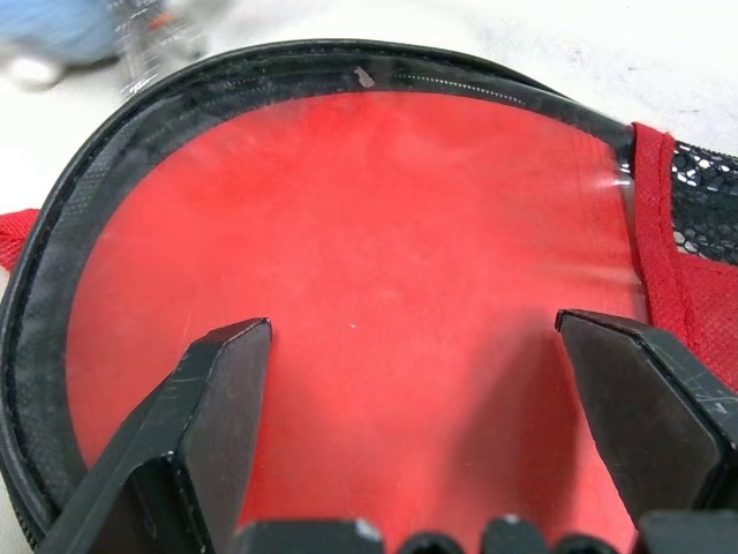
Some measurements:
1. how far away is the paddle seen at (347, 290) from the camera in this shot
11.3cm from the camera.
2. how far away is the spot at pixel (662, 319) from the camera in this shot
11.6cm from the camera.
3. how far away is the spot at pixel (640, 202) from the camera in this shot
13.2cm from the camera.
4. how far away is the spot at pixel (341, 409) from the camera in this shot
10.2cm from the camera.
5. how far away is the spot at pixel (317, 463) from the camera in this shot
9.7cm from the camera.
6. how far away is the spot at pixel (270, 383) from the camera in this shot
10.4cm from the camera.
